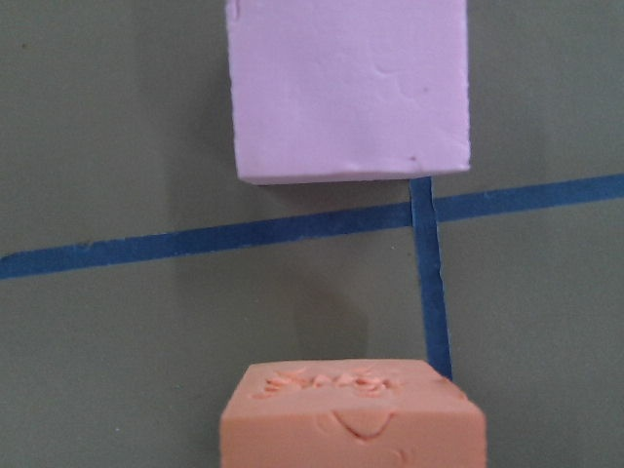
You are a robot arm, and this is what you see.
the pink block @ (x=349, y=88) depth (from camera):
4.6 inches
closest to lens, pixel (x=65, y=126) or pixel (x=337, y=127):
pixel (x=337, y=127)
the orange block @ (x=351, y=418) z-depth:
4.2 inches
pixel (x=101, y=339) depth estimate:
7.0 inches
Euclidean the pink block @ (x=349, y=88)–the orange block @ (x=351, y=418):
3.2 inches
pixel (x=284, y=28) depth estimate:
4.6 inches
